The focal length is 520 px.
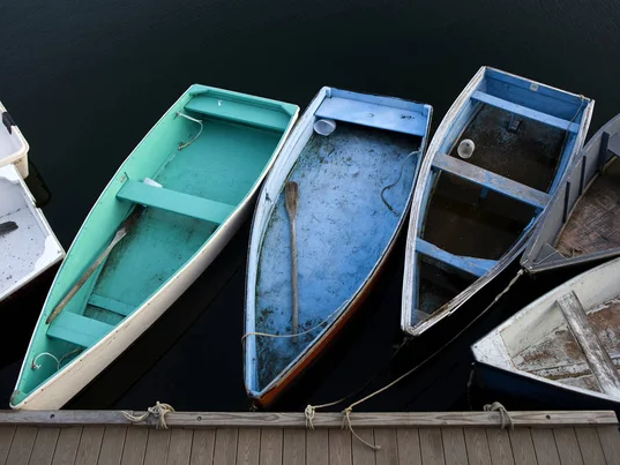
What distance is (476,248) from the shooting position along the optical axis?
287 inches

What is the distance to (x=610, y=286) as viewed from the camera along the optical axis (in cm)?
656

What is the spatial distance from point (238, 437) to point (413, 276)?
3022 mm

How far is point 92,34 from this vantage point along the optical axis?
11.6 meters

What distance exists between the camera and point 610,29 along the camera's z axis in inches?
431

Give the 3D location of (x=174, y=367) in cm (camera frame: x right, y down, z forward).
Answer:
(-190, 190, 726)

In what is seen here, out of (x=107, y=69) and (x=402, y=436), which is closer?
(x=402, y=436)

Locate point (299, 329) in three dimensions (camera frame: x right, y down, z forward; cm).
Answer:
(-13, 125, 668)

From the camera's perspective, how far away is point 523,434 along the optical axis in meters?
4.63

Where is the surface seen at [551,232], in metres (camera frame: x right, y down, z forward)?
(3.23, 0.00, 6.92)

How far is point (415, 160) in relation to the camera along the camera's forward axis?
8412mm

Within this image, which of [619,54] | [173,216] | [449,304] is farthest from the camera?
[619,54]

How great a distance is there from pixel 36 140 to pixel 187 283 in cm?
501

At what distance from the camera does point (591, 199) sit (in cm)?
755

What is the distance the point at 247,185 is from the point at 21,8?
8.17 meters

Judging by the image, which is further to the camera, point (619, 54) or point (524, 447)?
point (619, 54)

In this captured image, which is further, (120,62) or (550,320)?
(120,62)

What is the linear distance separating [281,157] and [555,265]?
165 inches

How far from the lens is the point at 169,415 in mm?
4740

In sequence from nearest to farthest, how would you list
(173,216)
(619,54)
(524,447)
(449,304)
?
(524,447)
(449,304)
(173,216)
(619,54)

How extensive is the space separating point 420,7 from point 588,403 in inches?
366

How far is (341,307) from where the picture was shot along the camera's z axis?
21.6 feet

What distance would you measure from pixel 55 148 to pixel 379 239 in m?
6.44
